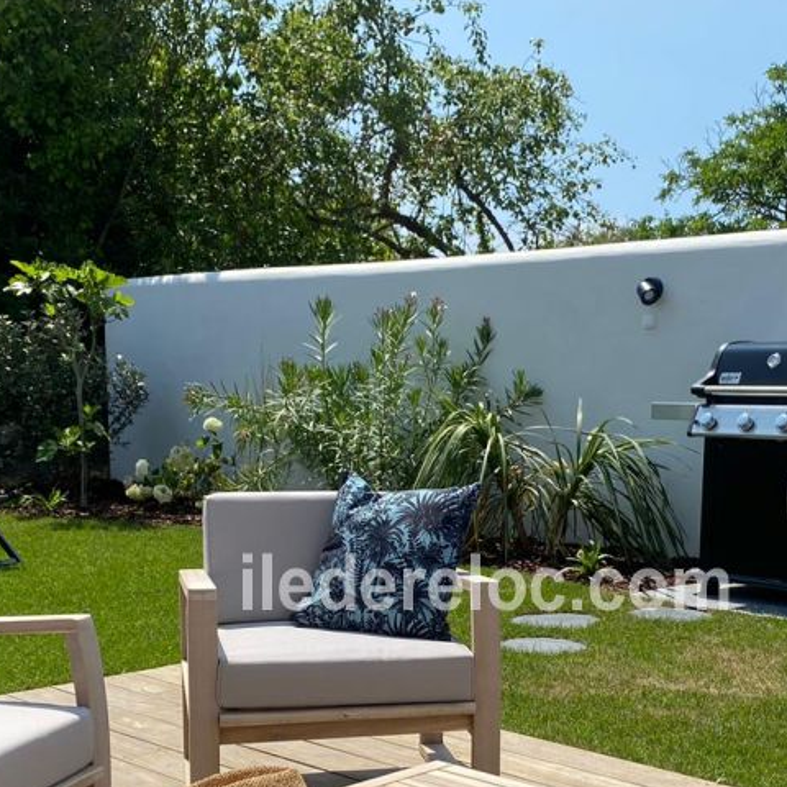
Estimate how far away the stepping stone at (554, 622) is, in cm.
586.3
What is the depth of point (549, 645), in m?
5.340
